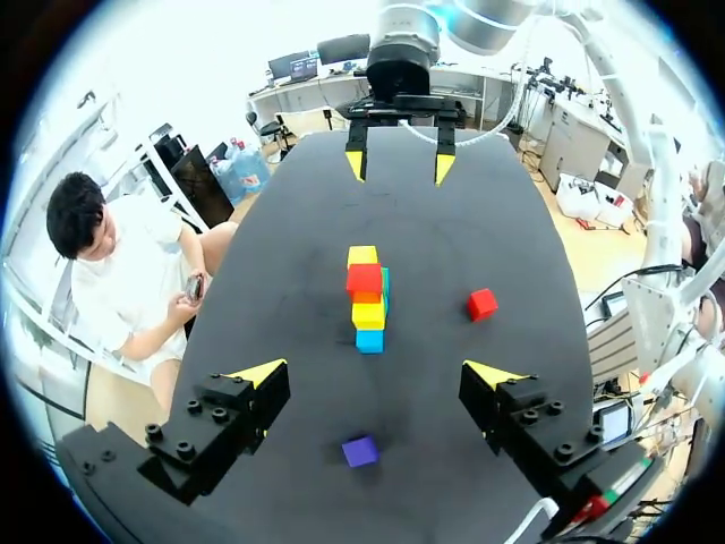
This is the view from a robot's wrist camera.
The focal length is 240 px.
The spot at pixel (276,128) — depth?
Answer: It's about 182.5 centimeters away.
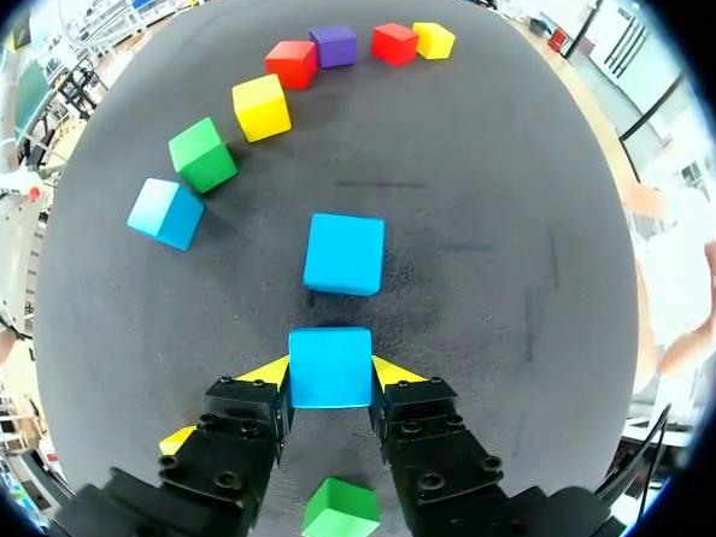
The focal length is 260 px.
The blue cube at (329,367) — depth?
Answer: It's about 8.5 centimeters away.
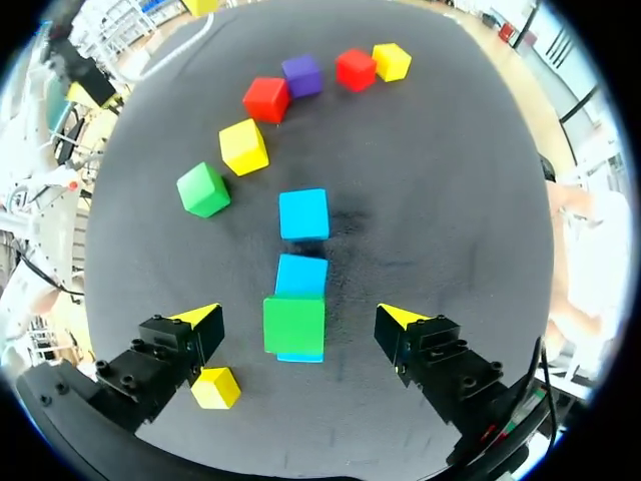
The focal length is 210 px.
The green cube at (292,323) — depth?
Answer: It's about 9.5 centimeters away.
